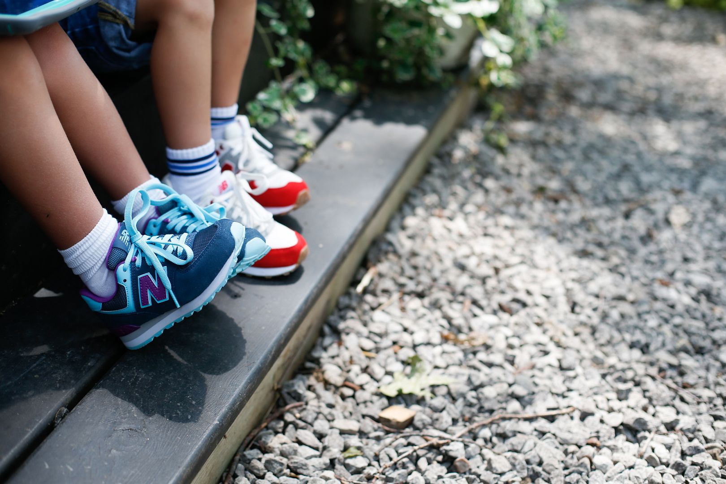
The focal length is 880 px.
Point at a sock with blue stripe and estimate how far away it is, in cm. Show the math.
Location: (194, 171)
Edges: (182, 149), (208, 203)
Span in pixels = √((208 - 182)² + (203 - 149)²) = 60 px
Physical span ≈ 6.6 cm
Depth = focal length · physical span / span in pixels = 880 · 6.6 / 60 = 96.8 cm
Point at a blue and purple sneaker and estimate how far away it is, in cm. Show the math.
Location: (164, 274)
Edges: (105, 315), (241, 225)
Span in pixels = √((241 - 105)² + (315 - 225)²) = 163 px
Physical span ≈ 16.0 cm
Depth = focal length · physical span / span in pixels = 880 · 16.0 / 163 = 86.4 cm
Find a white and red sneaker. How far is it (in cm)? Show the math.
Location: (260, 221)
Edges: (222, 172), (293, 269)
Span in pixels = √((293 - 222)² + (269 - 172)²) = 120 px
Physical span ≈ 13.5 cm
Depth = focal length · physical span / span in pixels = 880 · 13.5 / 120 = 99.0 cm
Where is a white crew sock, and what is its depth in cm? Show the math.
Location: (94, 257)
Edges: (91, 291), (104, 209)
Span in pixels = √((104 - 91)² + (291 - 209)²) = 83 px
Physical span ≈ 8.0 cm
Depth = focal length · physical span / span in pixels = 880 · 8.0 / 83 = 84.8 cm
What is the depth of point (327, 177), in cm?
119.1
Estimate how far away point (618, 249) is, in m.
1.29
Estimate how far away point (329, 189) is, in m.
1.17
